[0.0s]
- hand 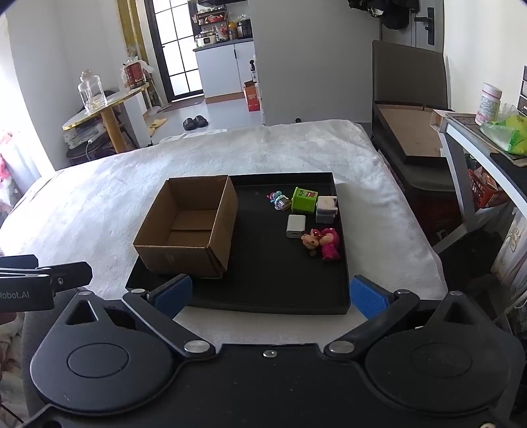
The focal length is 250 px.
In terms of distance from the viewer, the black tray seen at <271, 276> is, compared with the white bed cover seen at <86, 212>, closer.
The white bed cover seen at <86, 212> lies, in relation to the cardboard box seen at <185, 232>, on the left side of it in the image.
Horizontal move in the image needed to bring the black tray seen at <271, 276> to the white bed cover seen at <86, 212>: left.
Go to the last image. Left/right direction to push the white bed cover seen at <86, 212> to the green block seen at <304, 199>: right.
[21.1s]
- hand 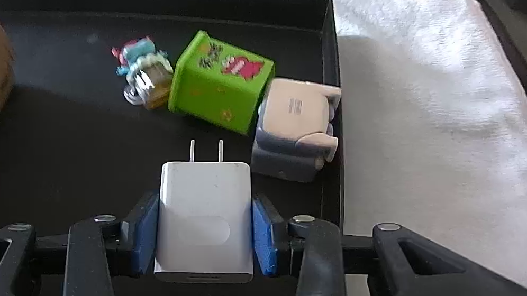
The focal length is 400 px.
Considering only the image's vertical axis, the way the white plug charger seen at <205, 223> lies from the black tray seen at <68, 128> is down.
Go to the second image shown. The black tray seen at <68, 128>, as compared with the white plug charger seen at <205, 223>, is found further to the left in the image.
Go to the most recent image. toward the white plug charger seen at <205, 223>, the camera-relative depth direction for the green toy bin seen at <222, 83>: closer
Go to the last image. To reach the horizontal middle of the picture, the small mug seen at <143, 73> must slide right.
